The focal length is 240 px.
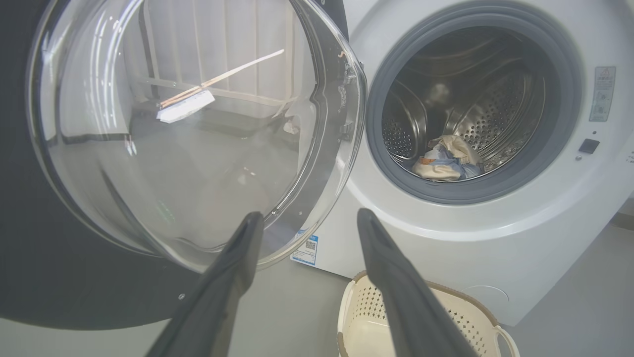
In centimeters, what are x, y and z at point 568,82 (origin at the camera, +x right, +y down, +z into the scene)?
(34.8, -12.9, 31.5)

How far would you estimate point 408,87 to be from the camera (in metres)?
0.632

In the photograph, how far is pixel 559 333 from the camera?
521mm

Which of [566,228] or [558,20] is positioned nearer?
[558,20]

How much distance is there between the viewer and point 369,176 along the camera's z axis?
18.63 inches

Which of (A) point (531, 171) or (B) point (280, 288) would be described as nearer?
(A) point (531, 171)

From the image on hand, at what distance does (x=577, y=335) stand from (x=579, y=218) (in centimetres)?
37.4

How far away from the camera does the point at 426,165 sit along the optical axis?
0.508 meters

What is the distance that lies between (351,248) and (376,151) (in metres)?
0.241

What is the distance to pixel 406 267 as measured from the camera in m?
0.071

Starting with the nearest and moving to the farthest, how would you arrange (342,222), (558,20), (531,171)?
(558,20)
(531,171)
(342,222)

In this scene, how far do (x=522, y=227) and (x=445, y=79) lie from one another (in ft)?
1.270

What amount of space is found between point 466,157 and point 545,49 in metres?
0.235

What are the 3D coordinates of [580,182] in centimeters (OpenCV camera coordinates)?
(42.2, 1.2, 36.7)

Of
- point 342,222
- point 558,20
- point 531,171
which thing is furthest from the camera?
point 342,222

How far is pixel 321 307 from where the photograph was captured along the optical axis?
55.3cm

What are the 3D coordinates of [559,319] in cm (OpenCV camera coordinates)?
(59.2, 35.2, 55.4)

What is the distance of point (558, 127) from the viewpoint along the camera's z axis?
13.53 inches

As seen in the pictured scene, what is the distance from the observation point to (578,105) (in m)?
0.325

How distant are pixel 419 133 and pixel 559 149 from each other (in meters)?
0.338

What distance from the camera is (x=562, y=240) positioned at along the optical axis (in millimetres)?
401

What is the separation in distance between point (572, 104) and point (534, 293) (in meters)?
0.371

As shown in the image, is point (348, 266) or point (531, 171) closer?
point (531, 171)
